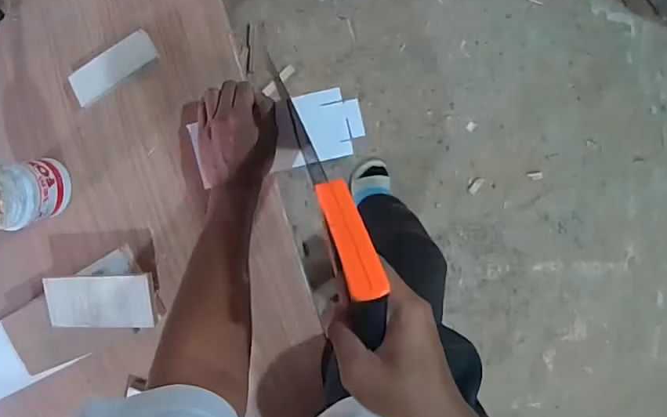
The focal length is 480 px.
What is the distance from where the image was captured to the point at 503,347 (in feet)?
4.74

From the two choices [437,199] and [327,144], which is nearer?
[327,144]

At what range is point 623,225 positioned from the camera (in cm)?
142.6

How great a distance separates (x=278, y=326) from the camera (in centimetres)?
61.8

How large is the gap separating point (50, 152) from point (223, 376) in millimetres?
437

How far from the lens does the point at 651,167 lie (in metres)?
1.39

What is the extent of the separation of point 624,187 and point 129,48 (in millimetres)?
1498

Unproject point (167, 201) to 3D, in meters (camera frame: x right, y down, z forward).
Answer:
(-0.209, -0.011, 0.584)

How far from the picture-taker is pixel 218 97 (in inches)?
20.68

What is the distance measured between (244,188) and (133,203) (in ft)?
0.59

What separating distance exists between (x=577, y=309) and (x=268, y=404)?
4.069ft

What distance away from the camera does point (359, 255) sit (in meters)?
0.30

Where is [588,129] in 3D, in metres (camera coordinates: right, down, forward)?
(0.810, -0.262, 1.366)

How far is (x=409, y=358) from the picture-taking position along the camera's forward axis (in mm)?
285

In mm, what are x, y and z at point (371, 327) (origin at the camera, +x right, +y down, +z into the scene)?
(24, 75, 299)

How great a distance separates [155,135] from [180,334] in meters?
0.31

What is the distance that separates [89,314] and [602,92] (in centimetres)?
151.3

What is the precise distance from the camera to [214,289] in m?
0.38

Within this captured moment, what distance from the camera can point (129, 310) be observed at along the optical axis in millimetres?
551
